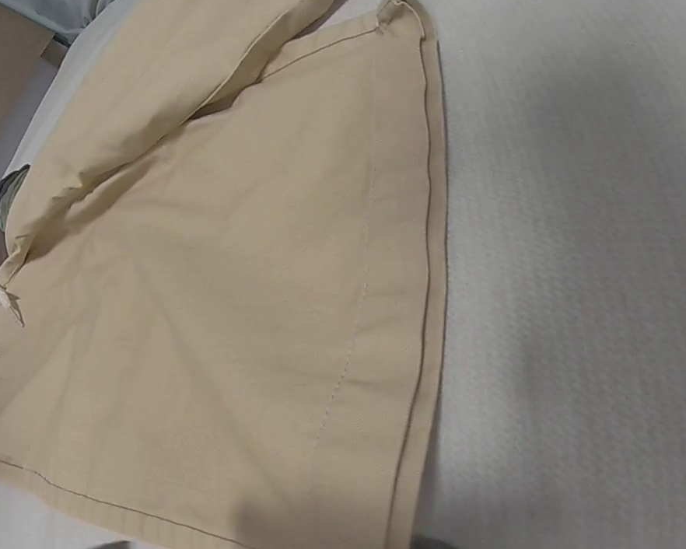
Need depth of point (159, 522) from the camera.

Close to 5.0 inches.

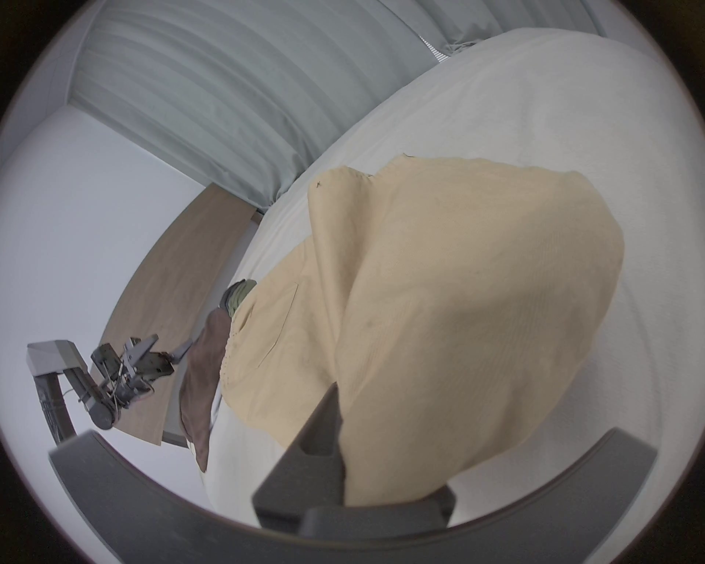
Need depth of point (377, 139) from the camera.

Close to 14.5 inches.

